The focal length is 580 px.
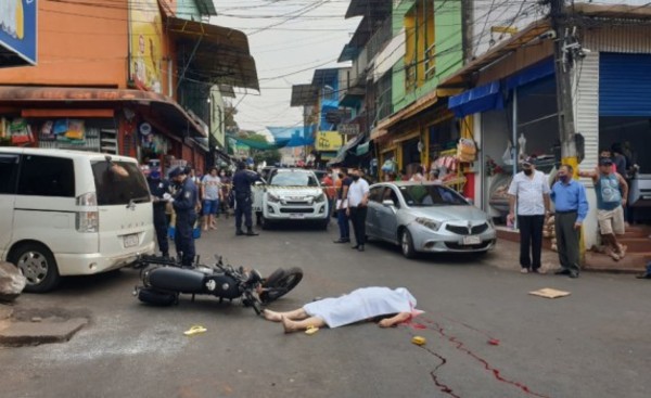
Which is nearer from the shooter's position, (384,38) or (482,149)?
(482,149)

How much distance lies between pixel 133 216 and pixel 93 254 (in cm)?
98

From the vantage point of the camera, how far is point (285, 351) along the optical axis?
532 cm

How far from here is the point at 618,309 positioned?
7.11 meters

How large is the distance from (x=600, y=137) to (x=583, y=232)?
5.42 meters

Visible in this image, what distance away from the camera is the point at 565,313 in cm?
685

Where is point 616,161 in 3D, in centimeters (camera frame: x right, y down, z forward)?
(598, -78, 1195)

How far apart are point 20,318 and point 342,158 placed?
1081 inches

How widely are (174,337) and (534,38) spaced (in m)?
9.42

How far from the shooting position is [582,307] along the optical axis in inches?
284

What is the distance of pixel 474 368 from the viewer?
4.89m

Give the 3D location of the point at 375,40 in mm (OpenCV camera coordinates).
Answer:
(2508, -7874, 28938)

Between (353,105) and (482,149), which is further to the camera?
(353,105)

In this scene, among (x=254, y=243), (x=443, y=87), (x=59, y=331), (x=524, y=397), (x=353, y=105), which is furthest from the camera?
(x=353, y=105)

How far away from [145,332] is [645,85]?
1053 cm

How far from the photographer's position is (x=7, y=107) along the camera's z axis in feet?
50.3

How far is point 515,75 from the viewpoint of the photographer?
1322 cm

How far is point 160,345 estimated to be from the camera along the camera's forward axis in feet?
18.2

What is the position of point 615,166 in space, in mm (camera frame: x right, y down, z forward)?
(5765, -647, 11562)

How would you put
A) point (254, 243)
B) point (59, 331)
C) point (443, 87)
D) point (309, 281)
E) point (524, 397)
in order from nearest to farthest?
point (524, 397), point (59, 331), point (309, 281), point (254, 243), point (443, 87)

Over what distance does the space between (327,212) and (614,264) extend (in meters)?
7.61

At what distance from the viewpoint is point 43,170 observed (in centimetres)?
752

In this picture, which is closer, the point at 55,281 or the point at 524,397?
the point at 524,397
